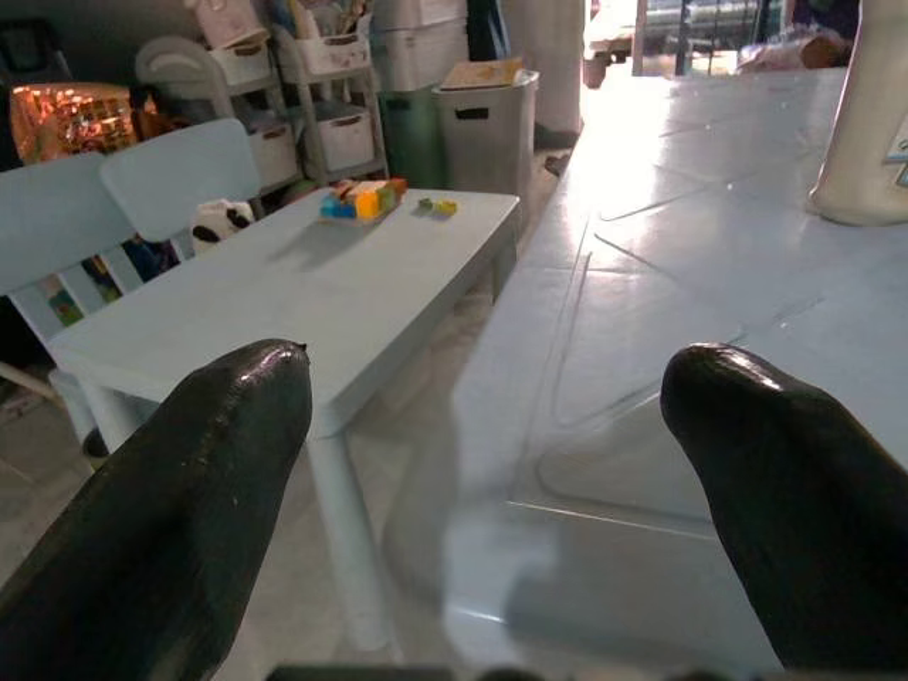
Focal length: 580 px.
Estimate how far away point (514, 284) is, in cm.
24.8
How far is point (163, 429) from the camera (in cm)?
6.8
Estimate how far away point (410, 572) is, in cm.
13.1
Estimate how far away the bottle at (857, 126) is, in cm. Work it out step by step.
True size ≈ 8.3 cm
Opposite edges: (857, 33), (857, 224)
Apparent size = 224 − 33 = 191 px
Depth = focal length × true size / apparent size = 580 × 8.3 / 191 = 25.2 cm
